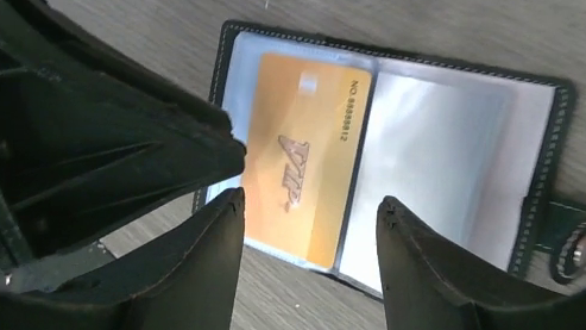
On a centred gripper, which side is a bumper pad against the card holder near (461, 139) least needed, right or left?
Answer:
left
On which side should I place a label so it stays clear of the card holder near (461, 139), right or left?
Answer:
left
